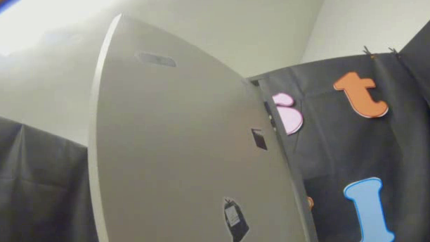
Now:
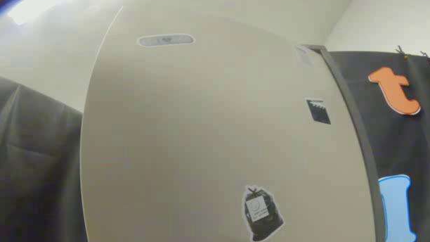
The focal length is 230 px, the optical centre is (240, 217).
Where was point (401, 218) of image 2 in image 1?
[376, 219]
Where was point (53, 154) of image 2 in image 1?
[62, 185]
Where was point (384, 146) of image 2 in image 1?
[353, 151]
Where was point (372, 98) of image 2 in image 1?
[337, 106]
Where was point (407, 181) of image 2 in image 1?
[379, 183]
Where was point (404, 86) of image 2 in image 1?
[370, 88]
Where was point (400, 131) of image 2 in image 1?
[368, 135]
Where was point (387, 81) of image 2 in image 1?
[352, 87]
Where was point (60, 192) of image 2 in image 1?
[71, 217]
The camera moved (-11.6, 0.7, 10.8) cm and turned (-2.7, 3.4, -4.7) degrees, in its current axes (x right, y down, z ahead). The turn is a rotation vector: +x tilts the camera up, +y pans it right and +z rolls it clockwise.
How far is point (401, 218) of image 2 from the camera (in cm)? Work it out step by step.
Match in image 1: (376, 219)
Lens distortion: too large to triangulate
Depth by eye ≈ 69.7 cm
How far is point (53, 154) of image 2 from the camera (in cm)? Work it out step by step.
Match in image 1: (62, 185)
Lens distortion: too large to triangulate
Depth by eye ≈ 63.9 cm
